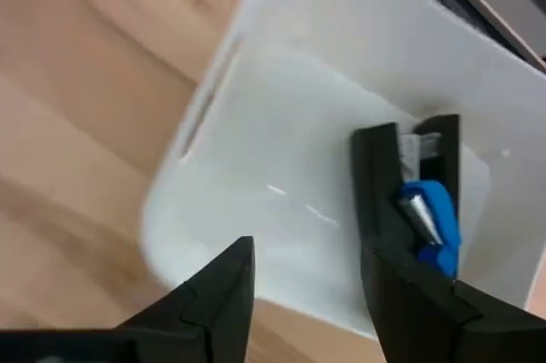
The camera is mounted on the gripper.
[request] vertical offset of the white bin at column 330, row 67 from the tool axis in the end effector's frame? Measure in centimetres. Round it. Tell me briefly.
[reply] Move 5 cm up.
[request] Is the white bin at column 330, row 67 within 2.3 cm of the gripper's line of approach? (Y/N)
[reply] N
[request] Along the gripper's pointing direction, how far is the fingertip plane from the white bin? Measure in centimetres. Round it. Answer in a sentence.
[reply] The approach-axis offset between the TCP and the white bin is 13 cm.
